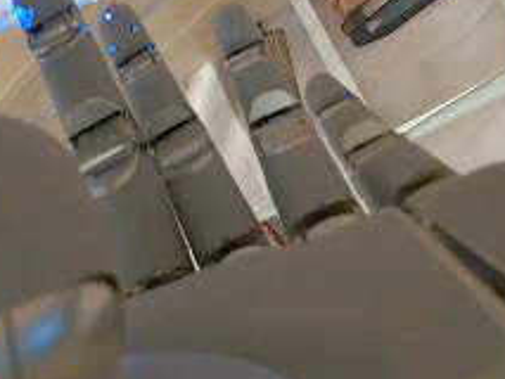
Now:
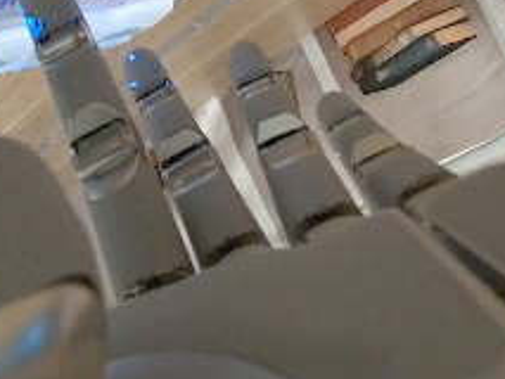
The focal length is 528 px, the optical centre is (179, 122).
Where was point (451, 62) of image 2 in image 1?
[442, 6]
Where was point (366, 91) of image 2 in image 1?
[358, 43]
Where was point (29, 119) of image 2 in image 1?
[17, 89]
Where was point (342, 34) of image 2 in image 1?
out of view
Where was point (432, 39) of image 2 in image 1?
out of view
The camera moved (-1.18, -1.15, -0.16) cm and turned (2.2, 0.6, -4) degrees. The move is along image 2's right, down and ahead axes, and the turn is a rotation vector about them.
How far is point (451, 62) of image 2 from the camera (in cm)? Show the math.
Same point in image 1: (442, 6)
Lens distortion: small, but non-square pixels can throw off triangulation
Depth by eye ≈ 51.9 cm
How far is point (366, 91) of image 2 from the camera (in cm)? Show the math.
Same point in image 1: (358, 43)
Lens distortion: small, but non-square pixels can throw off triangulation
Depth by eye ≈ 56.8 cm
